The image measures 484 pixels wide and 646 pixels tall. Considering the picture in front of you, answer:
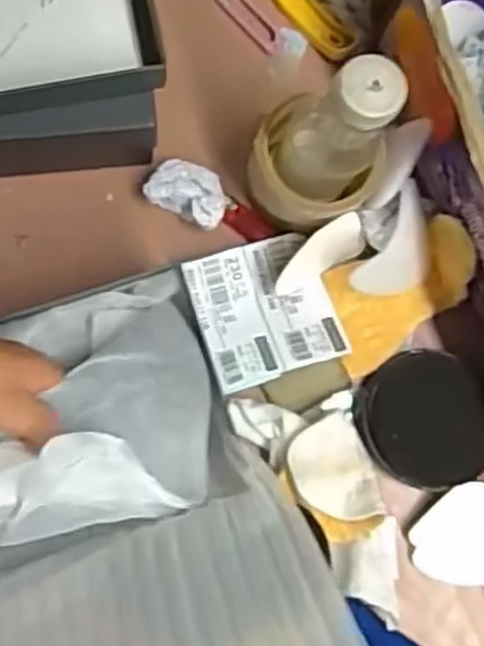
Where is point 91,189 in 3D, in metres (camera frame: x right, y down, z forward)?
(-0.117, -0.104, 0.618)

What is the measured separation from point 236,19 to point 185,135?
10.6cm

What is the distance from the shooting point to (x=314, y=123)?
1.936 feet

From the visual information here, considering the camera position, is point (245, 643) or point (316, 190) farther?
point (316, 190)

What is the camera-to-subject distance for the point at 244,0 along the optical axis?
0.65 metres

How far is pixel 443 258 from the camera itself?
0.62 m

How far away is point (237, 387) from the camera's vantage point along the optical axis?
23.39 inches

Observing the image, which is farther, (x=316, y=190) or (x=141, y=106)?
(x=316, y=190)

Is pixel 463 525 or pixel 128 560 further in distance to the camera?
pixel 463 525

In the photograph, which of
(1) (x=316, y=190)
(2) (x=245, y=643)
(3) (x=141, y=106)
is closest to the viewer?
(2) (x=245, y=643)

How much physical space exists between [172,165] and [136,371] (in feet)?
0.60

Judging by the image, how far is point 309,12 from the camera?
2.115 feet

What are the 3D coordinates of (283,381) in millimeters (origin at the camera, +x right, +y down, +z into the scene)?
(28, 40, 609)

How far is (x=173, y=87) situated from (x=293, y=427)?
0.943 ft

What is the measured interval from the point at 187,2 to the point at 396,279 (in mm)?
285

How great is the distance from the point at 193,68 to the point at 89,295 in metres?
0.23

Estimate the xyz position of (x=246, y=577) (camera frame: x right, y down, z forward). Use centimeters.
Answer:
(0.1, 13.6, 47.8)

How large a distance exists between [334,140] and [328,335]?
0.465 feet

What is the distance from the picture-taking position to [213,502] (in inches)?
20.03

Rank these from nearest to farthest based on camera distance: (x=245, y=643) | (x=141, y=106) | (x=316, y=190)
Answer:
(x=245, y=643), (x=141, y=106), (x=316, y=190)

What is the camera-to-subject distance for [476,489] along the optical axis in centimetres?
60.3

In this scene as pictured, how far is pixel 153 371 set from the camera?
1.662 feet

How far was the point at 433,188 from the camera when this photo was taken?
0.60 meters
